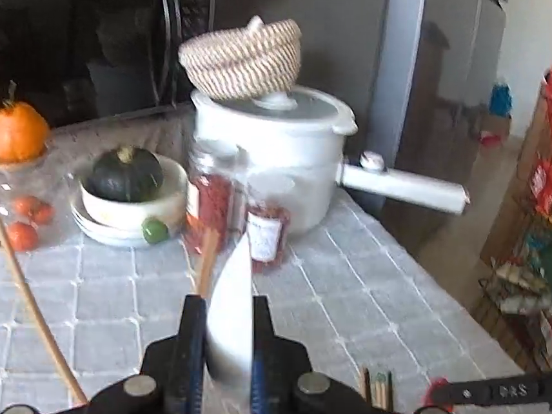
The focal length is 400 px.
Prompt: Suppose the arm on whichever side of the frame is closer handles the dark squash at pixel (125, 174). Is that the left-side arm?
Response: Yes.

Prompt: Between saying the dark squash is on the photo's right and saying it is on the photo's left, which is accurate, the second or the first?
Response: The second.

